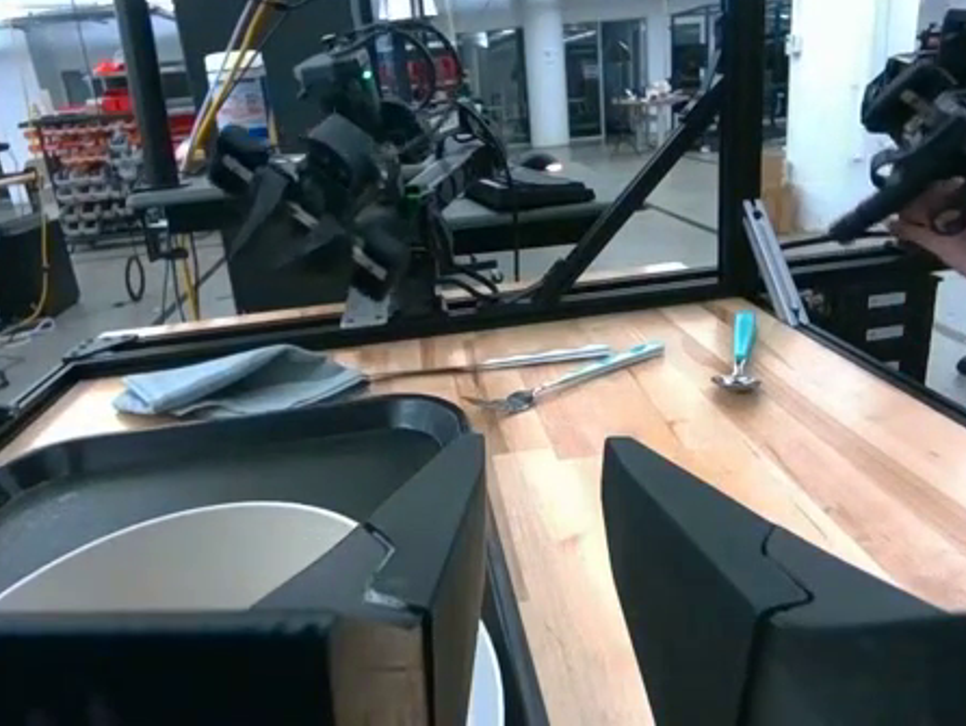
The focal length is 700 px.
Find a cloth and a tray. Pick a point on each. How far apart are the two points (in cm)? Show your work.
Cloth: pixel (273, 378), depth ≈ 65.6 cm
Tray: pixel (328, 456), depth ≈ 51.4 cm
Gap across the image ≈ 9.6 cm
Depth gap = 65.6 − 51.4 = 14.2 cm
Straight-line distance = √(gap across the image² + depth gap²) = √(9.6² + 14.2²) = 17.1 cm
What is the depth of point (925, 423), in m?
0.49
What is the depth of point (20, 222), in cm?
332.6
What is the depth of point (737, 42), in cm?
71.0
